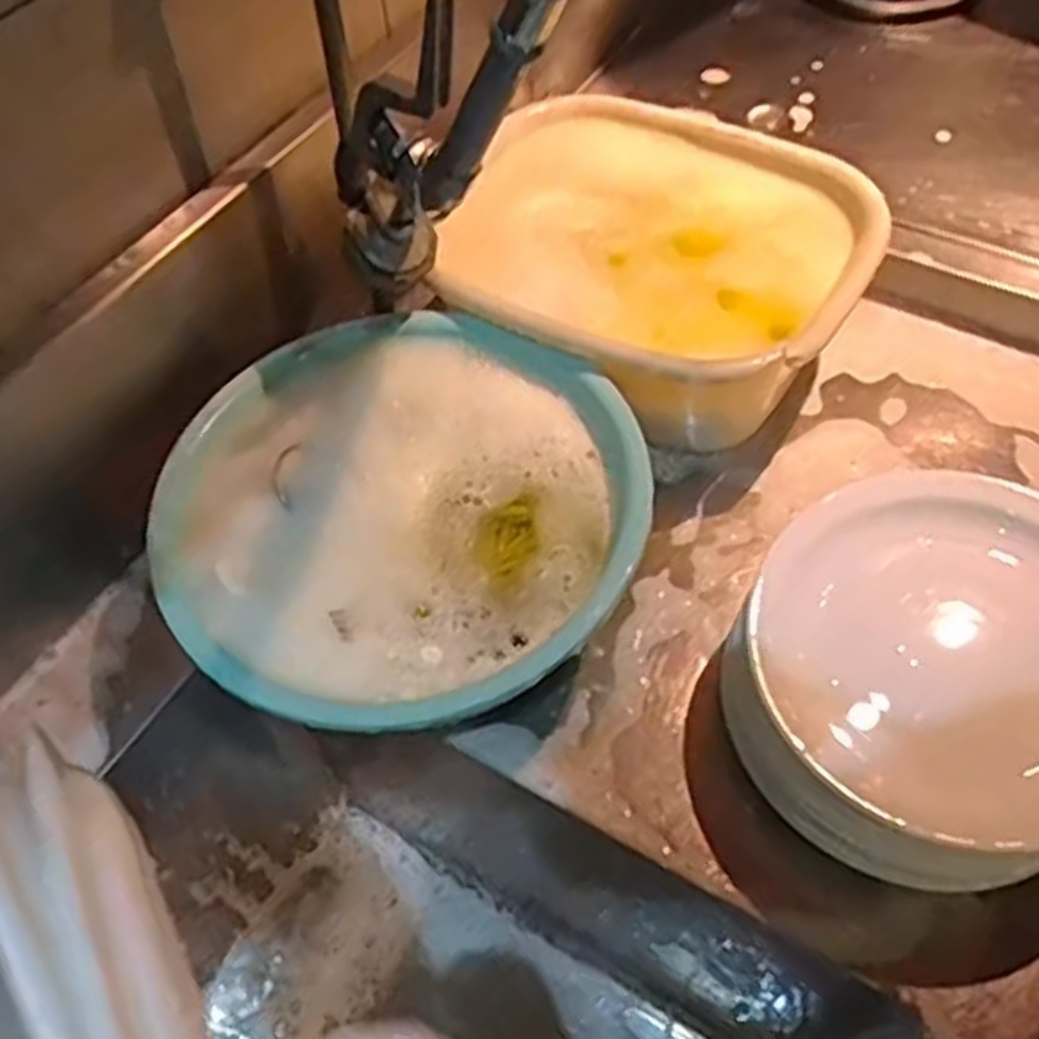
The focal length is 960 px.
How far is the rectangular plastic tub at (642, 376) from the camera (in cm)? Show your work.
Edges: (497, 131), (821, 351)
Real span ≈ 31.8 cm
Apparent span = sqrt((821 - 497)^2 + (351 - 131)^2) = 392 px
Depth = focal length * real span / apparent span = 960 * 31.8 / 392 = 77.9 cm
